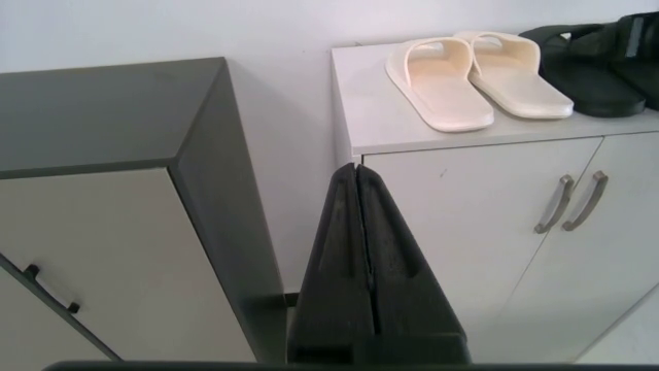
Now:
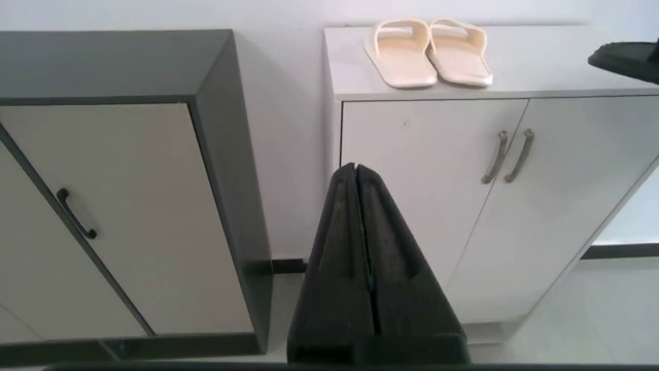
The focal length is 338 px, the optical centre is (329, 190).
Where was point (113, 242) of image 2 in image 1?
[100, 311]
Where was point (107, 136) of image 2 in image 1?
[76, 208]
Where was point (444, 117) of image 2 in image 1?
[492, 165]
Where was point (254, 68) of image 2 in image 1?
[255, 97]
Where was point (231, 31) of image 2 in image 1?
[223, 60]
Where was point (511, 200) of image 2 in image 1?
[570, 249]
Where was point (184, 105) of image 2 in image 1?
[164, 170]
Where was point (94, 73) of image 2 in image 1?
[60, 129]
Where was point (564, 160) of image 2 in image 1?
[643, 203]
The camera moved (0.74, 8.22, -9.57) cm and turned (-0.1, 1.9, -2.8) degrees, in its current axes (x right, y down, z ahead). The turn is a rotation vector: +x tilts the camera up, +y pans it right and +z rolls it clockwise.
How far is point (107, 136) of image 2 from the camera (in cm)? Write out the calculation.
Match in image 1: (76, 208)
Lens distortion: small
With the camera's turn undone = (76, 208) rotated by (0.1, -1.9, 2.8) degrees = (57, 195)
Shift in y = 195 - 136 = 59 px
Pixels from centre = 195 - 190 = 5 px
Depth = (focal length × move down - pixels from centre × move ahead) / shift = (338 × 8.22 - 5 × (-9.57)) / 59 = (2778.36 - (-47.85)) / 59 = 2826.21 / 59 = 47.9 cm
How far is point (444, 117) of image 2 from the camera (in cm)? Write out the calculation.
Match in image 1: (492, 165)
Lens distortion: small
With the camera's turn undone = (492, 165) rotated by (0.1, -1.9, 2.8) degrees = (479, 172)
Shift in y = 172 - 117 = 55 px
Pixels from centre = 172 - 190 = -18 px
Depth = (focal length × move down - pixels from centre × move ahead) / shift = (338 × 8.22 - (-18) × (-9.57)) / 55 = (2778.36 - 172.26) / 55 = 2606.1 / 55 = 47.4 cm
